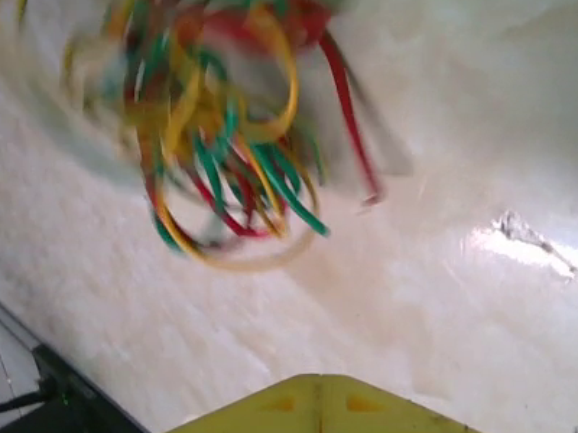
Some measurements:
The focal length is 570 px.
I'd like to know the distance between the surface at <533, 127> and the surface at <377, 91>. They're about 4.2 cm apart.
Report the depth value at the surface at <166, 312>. I'd estimate 29.2 cm.
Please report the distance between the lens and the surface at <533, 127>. 11.6 cm from the camera.
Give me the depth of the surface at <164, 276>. Roughly 28.1 cm from the viewpoint.
